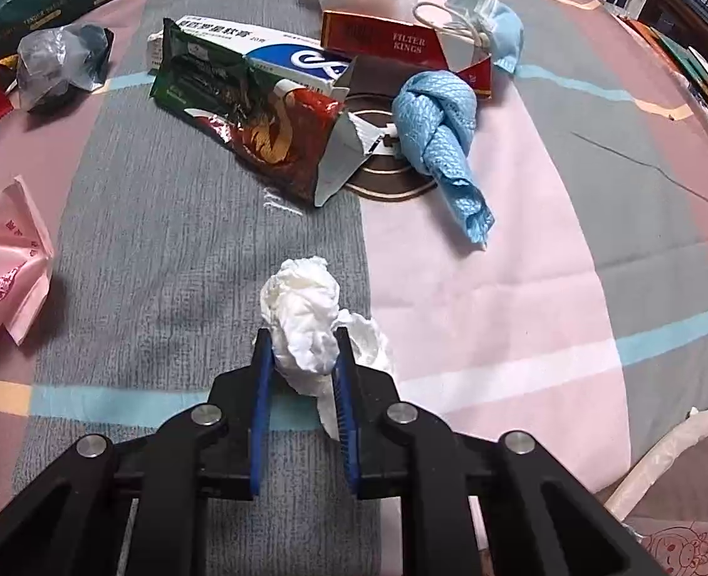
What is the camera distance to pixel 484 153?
0.654 feet

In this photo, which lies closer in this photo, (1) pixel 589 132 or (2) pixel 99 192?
(2) pixel 99 192

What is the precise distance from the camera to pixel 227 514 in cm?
11.9

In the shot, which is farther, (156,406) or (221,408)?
(156,406)

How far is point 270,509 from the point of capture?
0.400ft

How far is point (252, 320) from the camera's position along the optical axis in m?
0.149

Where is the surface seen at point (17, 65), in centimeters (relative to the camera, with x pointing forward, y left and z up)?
(14.6, 21.8, 14.1)

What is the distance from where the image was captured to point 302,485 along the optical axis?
0.417ft

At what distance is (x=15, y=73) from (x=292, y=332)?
11.17 inches

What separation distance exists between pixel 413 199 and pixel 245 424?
137 millimetres

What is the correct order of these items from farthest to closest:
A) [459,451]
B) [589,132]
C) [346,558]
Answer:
[589,132] > [346,558] > [459,451]

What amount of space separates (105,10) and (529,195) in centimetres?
37.1

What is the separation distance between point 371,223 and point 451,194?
0.039 meters

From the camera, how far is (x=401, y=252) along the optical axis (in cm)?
16.9

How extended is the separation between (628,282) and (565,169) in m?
0.079

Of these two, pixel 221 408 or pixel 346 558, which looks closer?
pixel 221 408

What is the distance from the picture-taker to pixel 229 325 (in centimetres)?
14.7

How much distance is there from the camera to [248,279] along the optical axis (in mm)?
155

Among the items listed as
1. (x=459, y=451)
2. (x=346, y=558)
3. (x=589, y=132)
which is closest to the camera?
(x=459, y=451)

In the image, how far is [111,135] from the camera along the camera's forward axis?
0.178m

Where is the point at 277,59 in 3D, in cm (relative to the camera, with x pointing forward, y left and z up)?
(18.3, 4.0, 12.5)

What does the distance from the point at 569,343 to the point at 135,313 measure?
19.5cm

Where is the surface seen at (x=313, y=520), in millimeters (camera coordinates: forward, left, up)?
(122, 12, -86)
